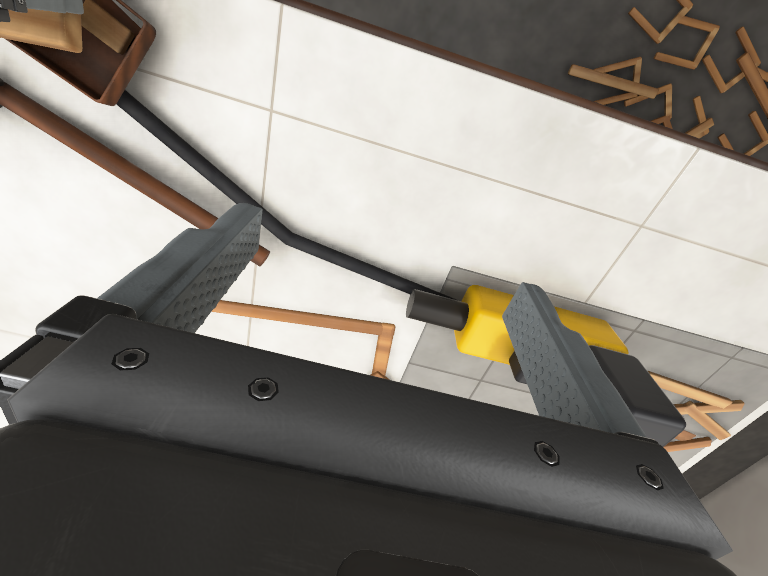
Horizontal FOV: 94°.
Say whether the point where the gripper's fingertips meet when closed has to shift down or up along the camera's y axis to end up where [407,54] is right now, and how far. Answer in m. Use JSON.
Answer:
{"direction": "up", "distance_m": 0.270}

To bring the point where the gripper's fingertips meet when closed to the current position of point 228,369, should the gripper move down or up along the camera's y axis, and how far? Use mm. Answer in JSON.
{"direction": "down", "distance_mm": 23}

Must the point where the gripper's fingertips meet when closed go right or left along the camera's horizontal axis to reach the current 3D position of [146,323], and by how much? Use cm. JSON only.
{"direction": "left", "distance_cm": 4.4}

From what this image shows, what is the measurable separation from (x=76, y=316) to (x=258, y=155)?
0.485m

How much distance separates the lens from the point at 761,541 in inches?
76.88

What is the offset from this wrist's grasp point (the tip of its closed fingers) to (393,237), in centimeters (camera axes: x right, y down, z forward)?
(1.2, -6.9, 40.5)

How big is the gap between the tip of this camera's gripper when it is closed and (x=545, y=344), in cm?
6.7

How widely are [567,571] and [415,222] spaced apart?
0.514 meters

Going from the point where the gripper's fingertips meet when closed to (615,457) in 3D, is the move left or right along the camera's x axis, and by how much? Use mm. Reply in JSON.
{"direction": "right", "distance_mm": 41}

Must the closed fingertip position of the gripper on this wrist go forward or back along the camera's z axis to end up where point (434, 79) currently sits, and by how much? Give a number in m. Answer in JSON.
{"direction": "forward", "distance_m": 0.288}

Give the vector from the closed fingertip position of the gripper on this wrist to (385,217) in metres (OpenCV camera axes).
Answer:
(-0.001, -0.097, 0.388)

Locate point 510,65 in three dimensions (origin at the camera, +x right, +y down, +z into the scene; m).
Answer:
(0.385, -0.678, 1.088)

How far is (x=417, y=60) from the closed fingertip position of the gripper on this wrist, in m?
0.386

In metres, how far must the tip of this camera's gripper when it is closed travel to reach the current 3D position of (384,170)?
0.384

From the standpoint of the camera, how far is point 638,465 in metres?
0.067

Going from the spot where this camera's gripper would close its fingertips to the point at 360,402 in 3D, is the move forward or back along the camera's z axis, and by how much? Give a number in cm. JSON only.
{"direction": "back", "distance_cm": 9.1}

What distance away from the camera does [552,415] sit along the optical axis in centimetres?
11.1

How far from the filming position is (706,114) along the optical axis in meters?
1.132

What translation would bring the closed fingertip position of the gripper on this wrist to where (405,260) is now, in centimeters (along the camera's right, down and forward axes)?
(3.2, -3.5, 42.6)

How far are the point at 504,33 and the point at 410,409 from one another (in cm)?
129.5
